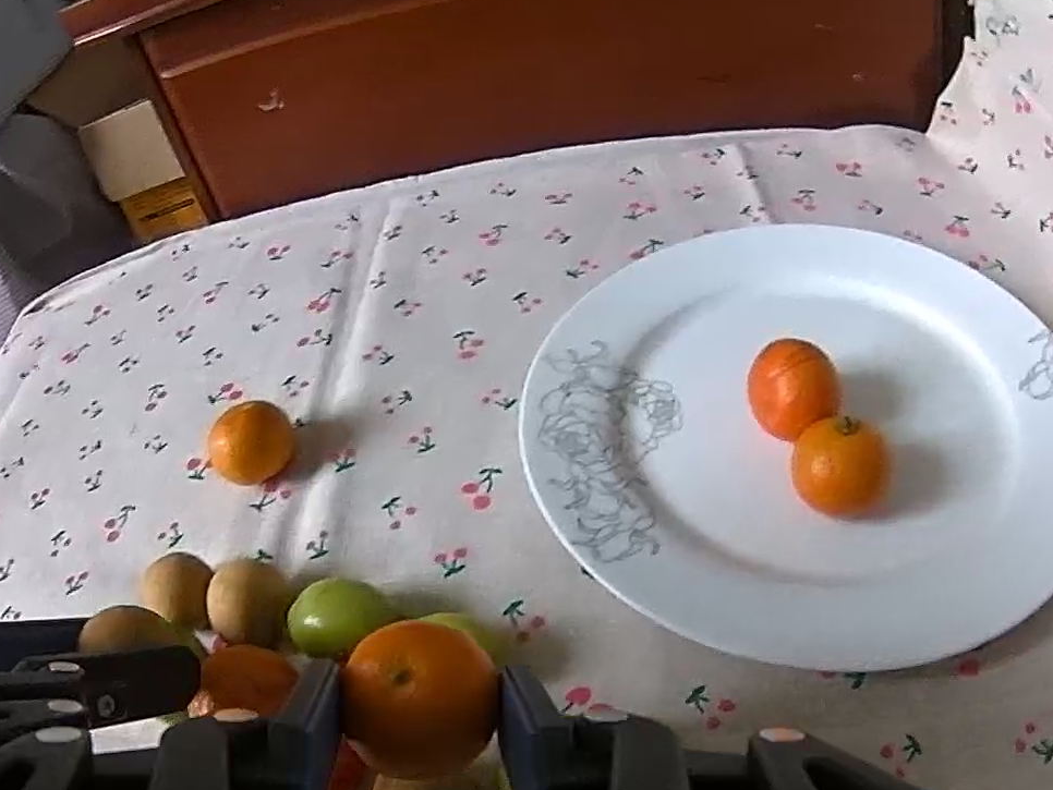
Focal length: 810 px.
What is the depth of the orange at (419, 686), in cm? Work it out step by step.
Real size ≈ 2.8 cm
Edges: (419, 620), (419, 778)
Apparent size = 778 − 620 = 158 px
Distance = focal length × real size ÷ apparent size = 810 × 2.8 ÷ 158 = 14.4 cm
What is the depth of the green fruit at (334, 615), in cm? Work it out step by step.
Real size ≈ 3.0 cm
Edges: (293, 644), (374, 588)
Apparent size = √((374 − 293)² + (644 − 588)²) = 98 px
Distance = focal length × real size ÷ apparent size = 810 × 3.0 ÷ 98 = 24.8 cm
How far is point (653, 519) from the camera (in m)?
0.239
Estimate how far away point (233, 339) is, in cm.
38.6
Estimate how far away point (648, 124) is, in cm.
39.0
